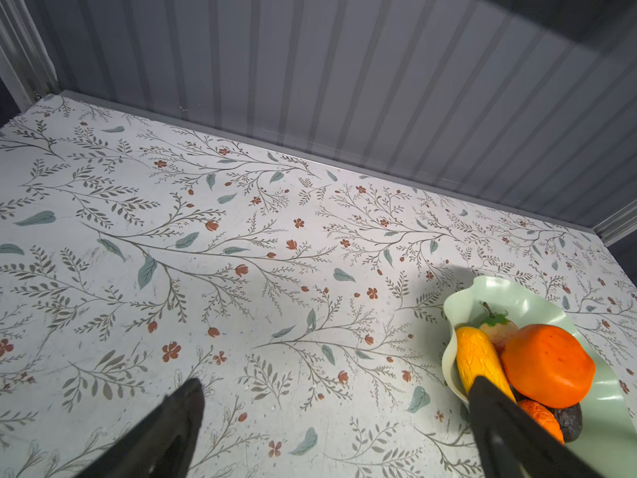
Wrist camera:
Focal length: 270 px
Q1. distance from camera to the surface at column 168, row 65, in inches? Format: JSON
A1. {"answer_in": 17.4}

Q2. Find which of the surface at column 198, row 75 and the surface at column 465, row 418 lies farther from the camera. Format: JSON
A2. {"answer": "surface at column 198, row 75"}

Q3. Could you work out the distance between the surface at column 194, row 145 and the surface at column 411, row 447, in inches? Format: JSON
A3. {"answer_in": 18.8}

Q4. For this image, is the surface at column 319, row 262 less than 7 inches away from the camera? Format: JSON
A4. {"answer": false}

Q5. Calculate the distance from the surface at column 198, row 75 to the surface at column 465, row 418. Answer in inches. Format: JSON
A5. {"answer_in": 23.1}

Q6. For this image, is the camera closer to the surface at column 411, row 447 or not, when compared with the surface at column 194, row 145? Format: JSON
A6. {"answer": true}

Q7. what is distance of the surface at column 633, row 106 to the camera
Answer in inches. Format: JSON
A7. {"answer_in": 16.8}

